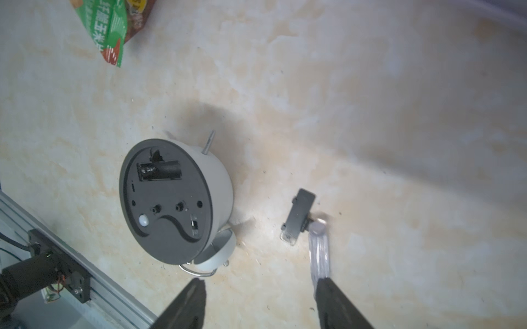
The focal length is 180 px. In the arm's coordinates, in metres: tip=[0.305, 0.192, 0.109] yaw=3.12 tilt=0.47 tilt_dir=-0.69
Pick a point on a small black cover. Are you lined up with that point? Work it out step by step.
Small black cover: pixel (299, 217)
Where the gripper would land: (298, 213)
Error right in the picture ~ 0.002 m
Error up in the picture ~ -0.003 m
Picture right, in the arm's axes = (cos(yaw), sin(yaw)) = (cos(3.12), sin(3.12)) = (-1.000, 0.022)
Picture up, in the arm's axes = (-sin(yaw), cos(yaw)) = (-0.022, -1.000)
Move = error right * picture right + error up * picture up = 0.002 * (-1.000, 0.022) + (-0.003) * (-0.022, -1.000) = (-0.002, 0.003) m
Target = tip + move = (0.305, 0.192) + (-0.002, 0.003) = (0.303, 0.195) m
Length of the move = sqrt((-0.002)**2 + 0.003**2) = 0.004 m
Lined up (within 0.02 m)? 0.004 < 0.02, so yes
